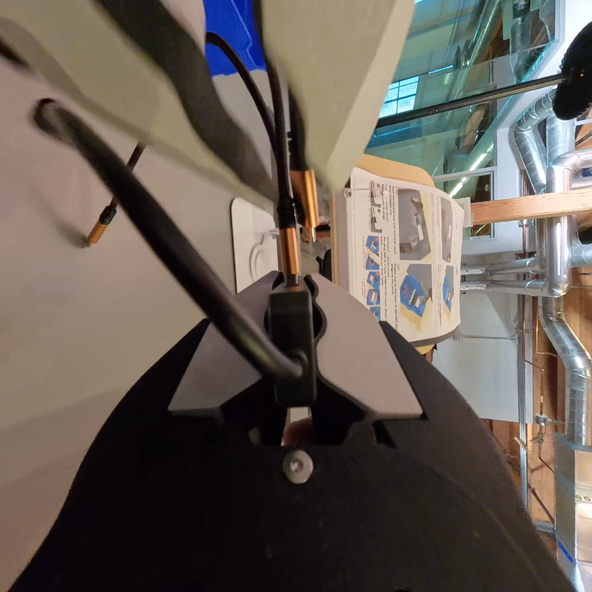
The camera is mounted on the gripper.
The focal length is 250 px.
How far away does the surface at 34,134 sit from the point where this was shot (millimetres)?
Roughly 169 millimetres.
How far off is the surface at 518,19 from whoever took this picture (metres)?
Roughly 3.355 metres.
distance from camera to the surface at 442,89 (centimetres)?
Roughly 465.3 centimetres.
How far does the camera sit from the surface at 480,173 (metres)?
Roughly 3.457 metres.
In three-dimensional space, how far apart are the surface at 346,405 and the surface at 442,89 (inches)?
Roughly 260.2 inches.
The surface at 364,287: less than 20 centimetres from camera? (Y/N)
N.
